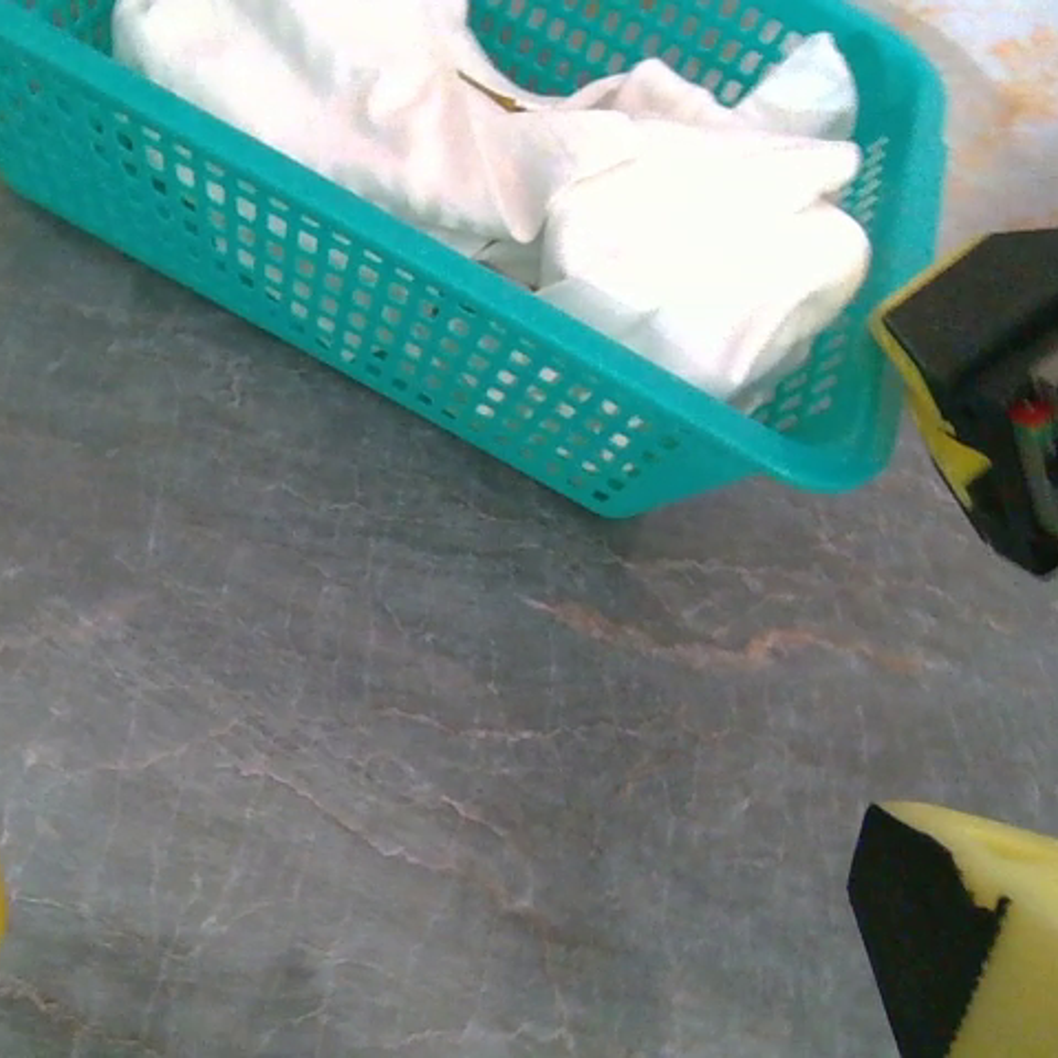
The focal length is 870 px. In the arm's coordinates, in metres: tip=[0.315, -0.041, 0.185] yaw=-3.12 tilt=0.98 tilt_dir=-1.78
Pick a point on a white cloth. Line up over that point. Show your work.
White cloth: pixel (666, 214)
Going straight down, the gripper lands at: (230, 939)
Gap right in the image ≈ 0.091 m
Gap up in the image ≈ 0.184 m
Image right, in the arm's axes = (cos(yaw), sin(yaw)) = (cos(-3.12), sin(-3.12)) = (-1.000, -0.022)
Image up, in the arm's axes = (-sin(yaw), cos(yaw)) = (0.022, -1.000)
Move = gap right × image right + gap up × image up = 0.091 × (-1.000, -0.022) + 0.184 × (0.022, -1.000) = (-0.087, -0.186) m
New position = tip + move = (0.315, -0.041) + (-0.087, -0.186) = (0.228, -0.227) m
Distance to move = √((-0.087)² + (-0.186)²) = 0.205 m
Lined up already (within 0.02 m)? 0.205 ≥ 0.02, so no
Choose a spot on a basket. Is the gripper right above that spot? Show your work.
Basket: pixel (87, 142)
Going straight down, the gripper lands at: (230, 939)
Gap right in the image ≈ -0.074 m
Gap up in the image ≈ 0.220 m
Image right, in the arm's axes = (cos(yaw), sin(yaw)) = (cos(-3.12), sin(-3.12)) = (-1.000, -0.022)
Image up, in the arm's axes = (-sin(yaw), cos(yaw)) = (0.022, -1.000)
Move = gap right × image right + gap up × image up = -0.074 × (-1.000, -0.022) + 0.220 × (0.022, -1.000) = (0.079, -0.218) m
New position = tip + move = (0.315, -0.041) + (0.079, -0.218) = (0.394, -0.259) m
Distance to move = √(0.079² + (-0.218)²) = 0.232 m
Lined up (within 0.02 m)? 0.232 ≥ 0.02, so no
